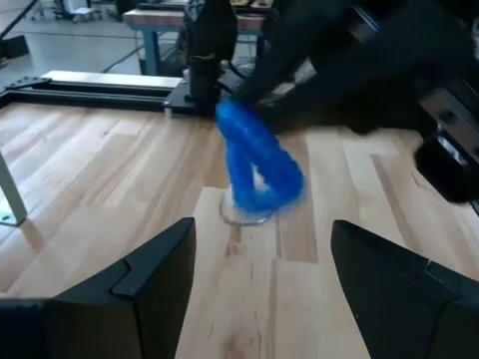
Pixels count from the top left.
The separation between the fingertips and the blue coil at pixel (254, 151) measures 3.6 cm.
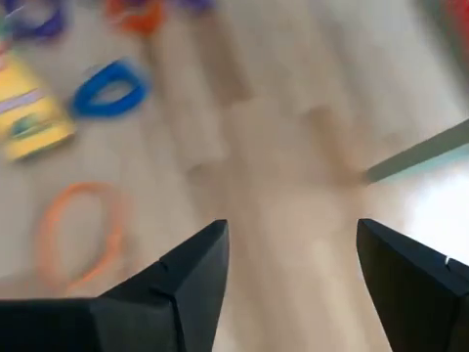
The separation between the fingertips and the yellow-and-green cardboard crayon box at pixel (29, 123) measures 20.1 cm.
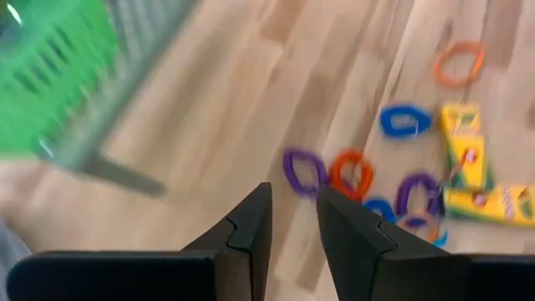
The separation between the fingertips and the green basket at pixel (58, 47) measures 13.9 cm.
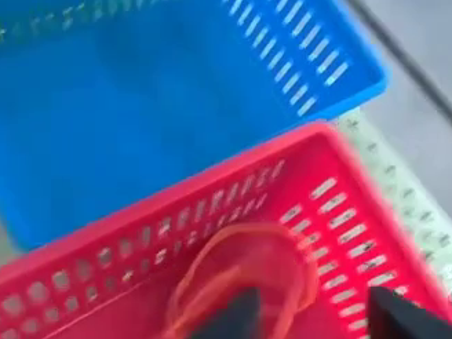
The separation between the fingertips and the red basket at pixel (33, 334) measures 10.4 cm.
